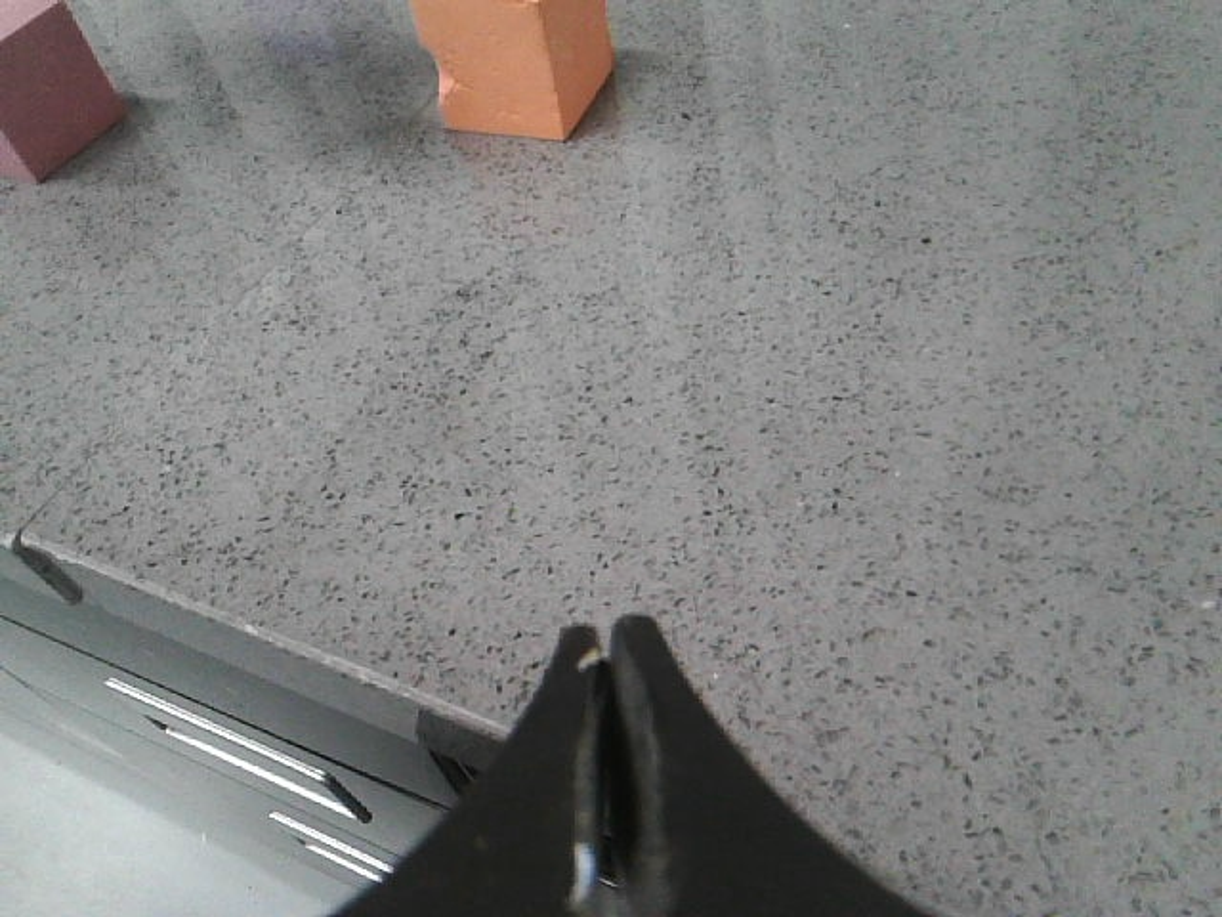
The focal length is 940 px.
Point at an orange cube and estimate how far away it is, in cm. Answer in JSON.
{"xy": [524, 65], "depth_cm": 38.8}
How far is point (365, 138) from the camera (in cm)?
43.3
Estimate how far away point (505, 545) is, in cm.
27.7
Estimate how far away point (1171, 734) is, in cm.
21.8
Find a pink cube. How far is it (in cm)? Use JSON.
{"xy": [58, 94], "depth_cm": 43.7}
